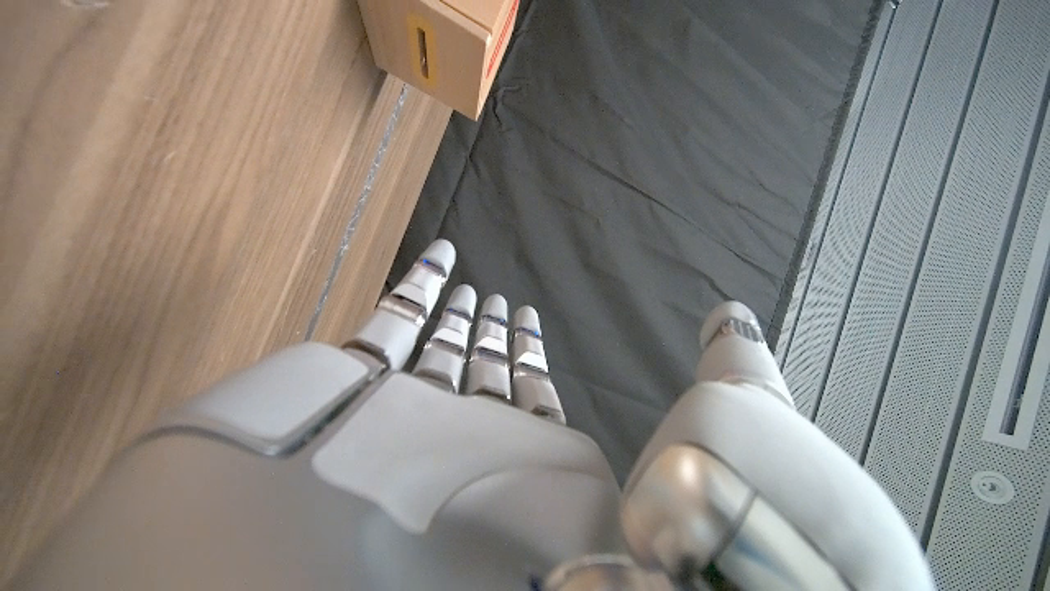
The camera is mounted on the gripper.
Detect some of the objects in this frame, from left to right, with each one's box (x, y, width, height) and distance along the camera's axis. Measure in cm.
brown cardboard box: [359, 0, 159, 120], 24.4 cm
black fabric sheet: [390, 0, 483, 479], 72.5 cm
grey perforated metal panel: [784, 2, 156, 415], 131.8 cm
grey perforated metal panel: [815, 0, 179, 460], 132.4 cm

